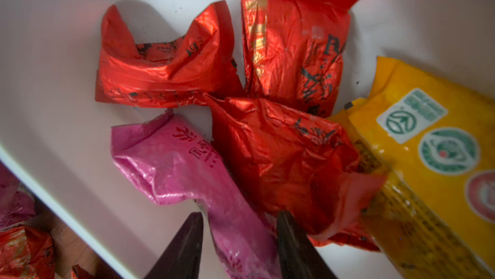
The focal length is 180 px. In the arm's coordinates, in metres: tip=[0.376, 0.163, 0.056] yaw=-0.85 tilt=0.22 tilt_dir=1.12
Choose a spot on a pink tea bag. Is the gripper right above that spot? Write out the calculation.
Pink tea bag: pixel (163, 155)
Going straight down, the gripper lands at: (242, 223)
Gap right in the picture ≈ -0.039 m
Gap up in the picture ≈ 0.034 m
Picture right, in the arm's axes = (cos(yaw), sin(yaw)) = (cos(-0.85), sin(-0.85)) = (0.660, -0.751)
Picture up, in the arm's axes = (-sin(yaw), cos(yaw)) = (0.751, 0.660)
Move = gap right · picture right + gap up · picture up = -0.039 · (0.660, -0.751) + 0.034 · (0.751, 0.660) = (0.000, 0.052) m
New position = tip + move = (0.376, 0.163) + (0.000, 0.052) = (0.376, 0.215) m
Distance to move = √(0.000² + 0.052²) = 0.052 m
Lined up (within 0.02 m)? 0.052 ≥ 0.02, so no
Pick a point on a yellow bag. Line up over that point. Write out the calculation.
Yellow bag: pixel (434, 132)
Going straight down, the gripper lands at: (242, 223)
Gap right in the picture ≈ 0.076 m
Gap up in the picture ≈ 0.052 m
Picture right, in the arm's axes = (cos(yaw), sin(yaw)) = (cos(-0.85), sin(-0.85)) = (0.660, -0.751)
Picture up, in the arm's axes = (-sin(yaw), cos(yaw)) = (0.751, 0.660)
Move = gap right · picture right + gap up · picture up = 0.076 · (0.660, -0.751) + 0.052 · (0.751, 0.660) = (0.089, -0.023) m
New position = tip + move = (0.376, 0.163) + (0.089, -0.023) = (0.465, 0.140) m
Distance to move = √(0.089² + (-0.023)²) = 0.092 m
Lined up already (within 0.02 m)? 0.092 ≥ 0.02, so no
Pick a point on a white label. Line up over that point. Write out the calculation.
White label: pixel (416, 111)
Going straight down, the gripper lands at: (242, 223)
Gap right in the picture ≈ 0.072 m
Gap up in the picture ≈ 0.058 m
Picture right, in the arm's axes = (cos(yaw), sin(yaw)) = (cos(-0.85), sin(-0.85)) = (0.660, -0.751)
Picture up, in the arm's axes = (-sin(yaw), cos(yaw)) = (0.751, 0.660)
Move = gap right · picture right + gap up · picture up = 0.072 · (0.660, -0.751) + 0.058 · (0.751, 0.660) = (0.091, -0.016) m
New position = tip + move = (0.376, 0.163) + (0.091, -0.016) = (0.467, 0.147) m
Distance to move = √(0.091² + (-0.016)²) = 0.092 m
Lined up already (within 0.02 m)? 0.092 ≥ 0.02, so no
